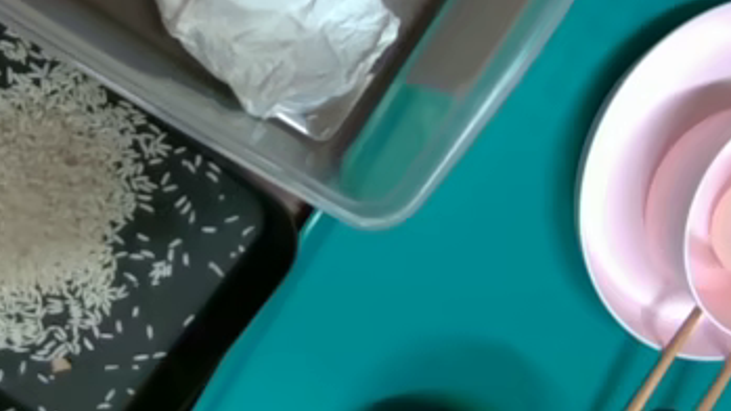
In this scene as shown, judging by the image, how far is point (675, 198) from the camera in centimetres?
32.9

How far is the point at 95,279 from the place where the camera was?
0.306 meters

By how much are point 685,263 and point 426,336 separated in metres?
0.126

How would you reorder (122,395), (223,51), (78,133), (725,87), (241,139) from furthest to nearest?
(725,87) > (122,395) > (78,133) > (223,51) > (241,139)

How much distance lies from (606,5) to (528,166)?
85 millimetres

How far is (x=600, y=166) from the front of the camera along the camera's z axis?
344 millimetres

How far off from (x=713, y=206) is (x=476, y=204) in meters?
0.126

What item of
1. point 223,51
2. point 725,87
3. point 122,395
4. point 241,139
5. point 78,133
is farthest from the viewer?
point 725,87

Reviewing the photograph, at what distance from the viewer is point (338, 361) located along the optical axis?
0.347 meters

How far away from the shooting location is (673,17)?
346 millimetres

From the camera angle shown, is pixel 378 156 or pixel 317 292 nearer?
pixel 378 156

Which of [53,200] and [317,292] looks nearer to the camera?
[53,200]

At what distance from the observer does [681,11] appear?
346 millimetres

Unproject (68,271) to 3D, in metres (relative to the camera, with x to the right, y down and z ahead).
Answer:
(-0.136, 0.030, 0.302)

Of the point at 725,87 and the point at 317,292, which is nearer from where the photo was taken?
the point at 317,292

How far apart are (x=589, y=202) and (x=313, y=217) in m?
0.137

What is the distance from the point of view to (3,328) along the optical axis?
30.1 cm

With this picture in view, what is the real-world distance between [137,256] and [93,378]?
0.213 feet

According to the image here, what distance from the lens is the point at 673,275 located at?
339mm

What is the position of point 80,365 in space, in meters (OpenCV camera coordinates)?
(-0.136, 0.076, 0.315)

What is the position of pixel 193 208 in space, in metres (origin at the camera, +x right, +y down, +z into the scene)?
(-0.080, 0.001, 0.310)

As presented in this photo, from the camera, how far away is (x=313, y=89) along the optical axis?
0.880ft

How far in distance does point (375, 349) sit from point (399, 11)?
0.546ft
